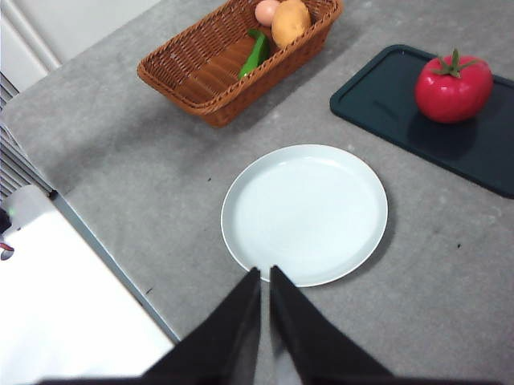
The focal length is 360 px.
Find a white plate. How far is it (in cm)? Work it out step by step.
Position in the image: (303, 212)
Opposite edges: (222, 215), (386, 215)
Apparent size = 386 - 222 = 164 px
Real size: about 18.2 cm
Distance from the camera = focal length * real size / apparent size = 360 * 18.2 / 164 = 40.0 cm
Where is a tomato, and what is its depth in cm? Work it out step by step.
Position in the image: (454, 84)
Opposite edges: (419, 74), (486, 101)
Apparent size = sqrt((486 - 419)^2 + (101 - 74)^2) = 72 px
Real size: about 7.8 cm
Distance from the camera = focal length * real size / apparent size = 360 * 7.8 / 72 = 39.0 cm
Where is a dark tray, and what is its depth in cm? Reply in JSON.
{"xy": [375, 100], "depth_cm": 49.0}
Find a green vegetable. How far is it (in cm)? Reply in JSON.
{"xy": [259, 54], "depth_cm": 54.6}
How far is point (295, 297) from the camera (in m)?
0.098
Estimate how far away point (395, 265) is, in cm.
36.1
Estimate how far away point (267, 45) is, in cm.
57.2
